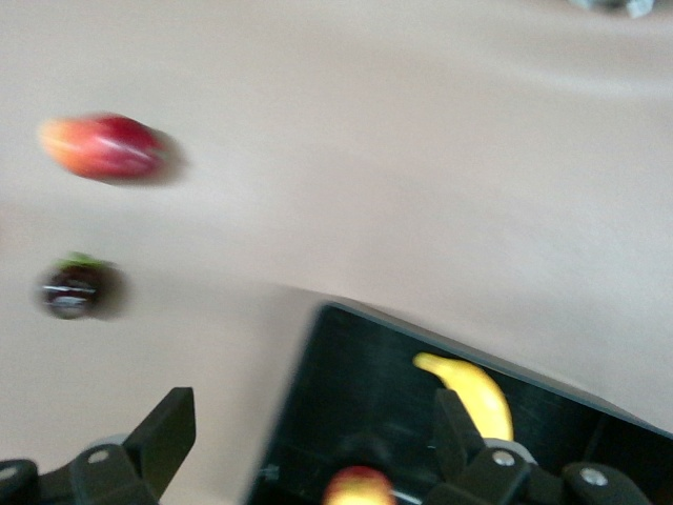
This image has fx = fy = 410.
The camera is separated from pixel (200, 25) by four hundred thirty millimetres.
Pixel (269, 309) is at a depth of four hundred thirty-six millimetres.
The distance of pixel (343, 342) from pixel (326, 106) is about two hundred forty-six millimetres.
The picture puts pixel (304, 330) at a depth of four hundred thirty-four millimetres.
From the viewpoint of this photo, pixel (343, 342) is four hundred twenty-nine millimetres away.
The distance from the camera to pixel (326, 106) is four hundred twenty-two millimetres.
